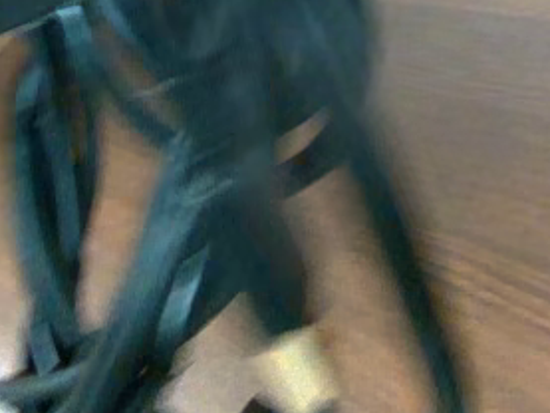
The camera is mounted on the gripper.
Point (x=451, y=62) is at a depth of 0.581 m.
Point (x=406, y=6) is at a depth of 0.650 m.
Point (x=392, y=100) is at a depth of 0.582 m.
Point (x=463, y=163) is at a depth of 0.512 m.
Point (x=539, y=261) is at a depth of 0.441 m.
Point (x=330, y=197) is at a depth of 0.545 m.
